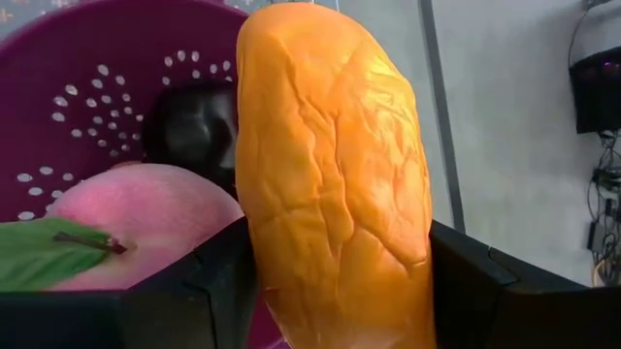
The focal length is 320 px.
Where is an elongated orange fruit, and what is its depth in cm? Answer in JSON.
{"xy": [335, 198], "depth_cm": 7.3}
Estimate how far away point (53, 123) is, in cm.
12.5
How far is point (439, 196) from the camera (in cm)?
155.1
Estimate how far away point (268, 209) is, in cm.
7.7
